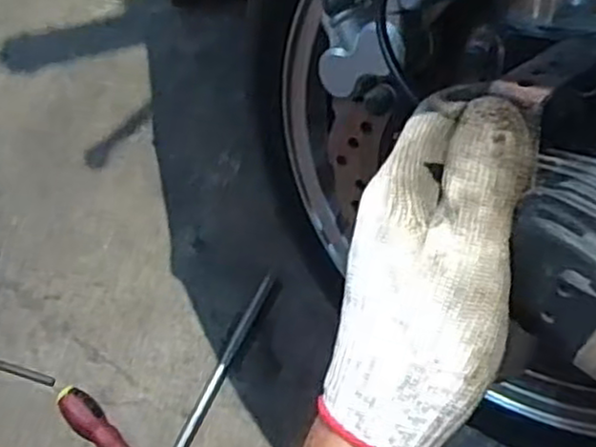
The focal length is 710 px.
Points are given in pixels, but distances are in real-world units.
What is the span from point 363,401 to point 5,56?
2.732 ft

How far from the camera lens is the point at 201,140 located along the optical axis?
0.912m

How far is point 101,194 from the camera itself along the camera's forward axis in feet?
2.875

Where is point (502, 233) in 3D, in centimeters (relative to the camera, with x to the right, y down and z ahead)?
(6.8, 0.3, 24.4)

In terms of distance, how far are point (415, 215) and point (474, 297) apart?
3.8 centimetres

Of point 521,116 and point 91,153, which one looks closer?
point 521,116

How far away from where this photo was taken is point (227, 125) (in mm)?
921

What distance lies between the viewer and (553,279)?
23.8 cm

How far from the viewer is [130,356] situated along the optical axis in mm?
796

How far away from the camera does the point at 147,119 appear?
0.922 metres

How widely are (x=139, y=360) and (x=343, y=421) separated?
577 mm

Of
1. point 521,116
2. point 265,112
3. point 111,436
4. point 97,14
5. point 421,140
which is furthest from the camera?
point 97,14

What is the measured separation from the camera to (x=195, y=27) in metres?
0.976

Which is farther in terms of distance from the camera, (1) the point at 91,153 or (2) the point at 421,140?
(1) the point at 91,153

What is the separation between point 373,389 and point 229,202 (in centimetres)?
62.9

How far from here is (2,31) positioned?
0.964 meters

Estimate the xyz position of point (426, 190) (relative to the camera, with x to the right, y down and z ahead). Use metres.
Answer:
(0.046, -0.012, 0.263)

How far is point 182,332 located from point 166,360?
0.037 meters

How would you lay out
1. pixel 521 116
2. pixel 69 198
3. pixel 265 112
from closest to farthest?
pixel 521 116 < pixel 265 112 < pixel 69 198

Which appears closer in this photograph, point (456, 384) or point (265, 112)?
point (456, 384)

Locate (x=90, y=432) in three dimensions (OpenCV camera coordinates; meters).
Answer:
(-0.220, 0.221, 0.732)

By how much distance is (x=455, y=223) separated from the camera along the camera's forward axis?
24.5 centimetres

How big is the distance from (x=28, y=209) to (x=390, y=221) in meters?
0.699
